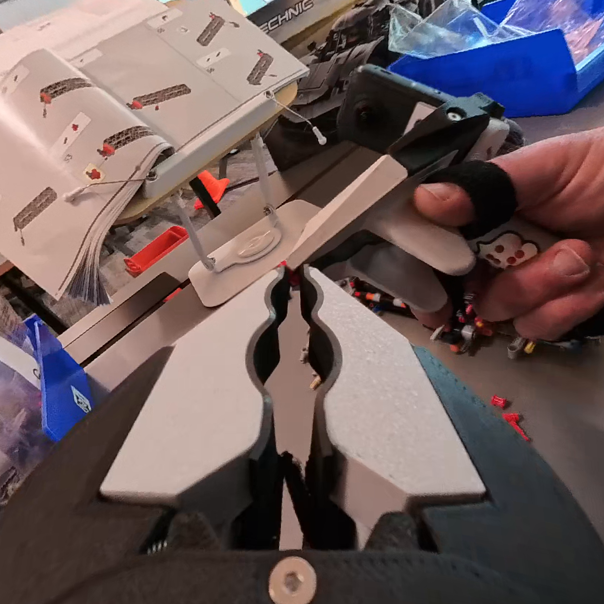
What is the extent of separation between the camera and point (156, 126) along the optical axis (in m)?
0.47

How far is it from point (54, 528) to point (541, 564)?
71mm

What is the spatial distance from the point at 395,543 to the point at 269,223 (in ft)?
2.00

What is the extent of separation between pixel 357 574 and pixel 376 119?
260 mm

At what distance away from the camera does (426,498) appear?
0.205 ft

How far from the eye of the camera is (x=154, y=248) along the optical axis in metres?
2.56

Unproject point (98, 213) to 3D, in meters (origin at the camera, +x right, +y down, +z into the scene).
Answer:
(-0.219, -0.095, 0.418)

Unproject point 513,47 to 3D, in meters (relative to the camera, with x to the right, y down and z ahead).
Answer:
(0.258, -0.312, 0.493)

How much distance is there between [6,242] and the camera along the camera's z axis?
0.45 meters

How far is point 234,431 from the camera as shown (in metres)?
0.07

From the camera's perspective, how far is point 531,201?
175mm

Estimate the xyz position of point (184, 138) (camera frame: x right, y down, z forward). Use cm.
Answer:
(-14.0, -19.3, 46.4)

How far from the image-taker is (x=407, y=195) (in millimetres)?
170

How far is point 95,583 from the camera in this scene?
4.8cm

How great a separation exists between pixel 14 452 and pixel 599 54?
0.74 metres

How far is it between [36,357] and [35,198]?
0.579 ft

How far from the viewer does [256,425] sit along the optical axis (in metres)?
0.07
